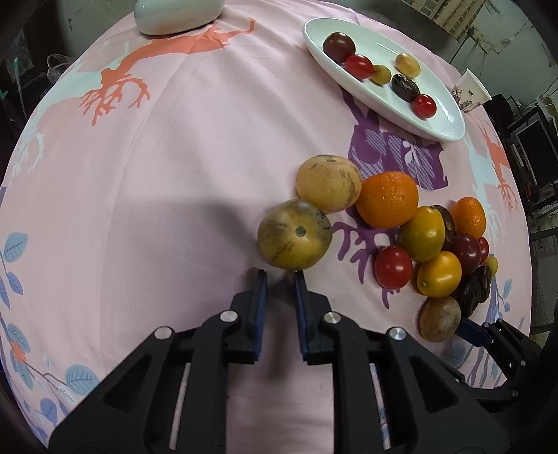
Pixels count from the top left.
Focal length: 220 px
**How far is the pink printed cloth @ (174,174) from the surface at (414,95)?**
About 0.276 meters.

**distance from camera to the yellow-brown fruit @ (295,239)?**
About 0.107 meters.

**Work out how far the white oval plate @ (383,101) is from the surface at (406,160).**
About 0.062 meters.

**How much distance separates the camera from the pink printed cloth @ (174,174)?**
About 0.129 meters.

